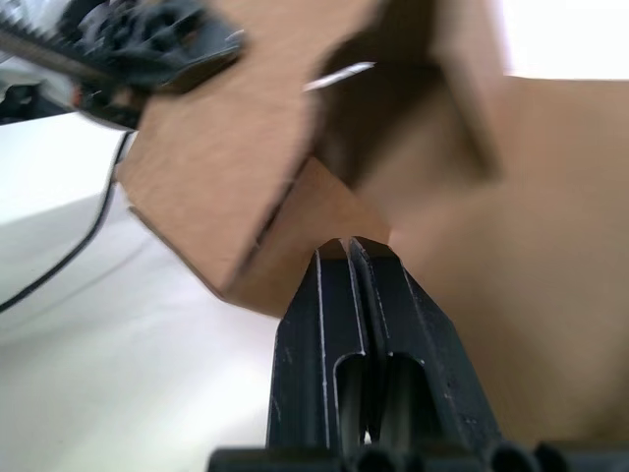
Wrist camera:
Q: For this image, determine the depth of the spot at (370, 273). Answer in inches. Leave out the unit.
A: 3.0
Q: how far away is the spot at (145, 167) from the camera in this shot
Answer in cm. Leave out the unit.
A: 11.4
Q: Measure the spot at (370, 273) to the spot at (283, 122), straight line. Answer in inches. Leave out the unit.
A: 1.4
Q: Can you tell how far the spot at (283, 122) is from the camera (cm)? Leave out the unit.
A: 8.2
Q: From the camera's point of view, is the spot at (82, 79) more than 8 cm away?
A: Yes.
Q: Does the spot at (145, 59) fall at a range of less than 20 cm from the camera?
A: Yes.
